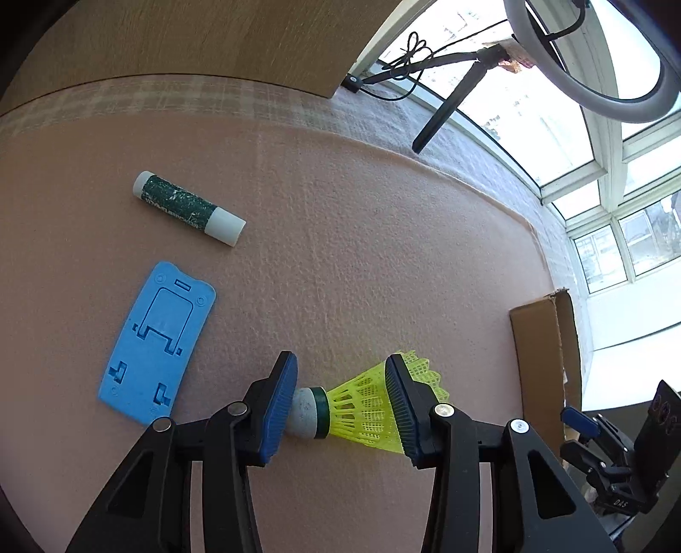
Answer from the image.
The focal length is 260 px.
The point at (332, 433) sits 11.8 cm from the camera.
The direct distance between the point at (533, 363) and the point at (332, 433) works out to 30.5 cm.
The point at (148, 241) sits 11.5 cm from the camera.
The point at (533, 363) appears at a camera distance of 27.1 cm.
The point at (228, 268) is at a depth of 13.7 cm.
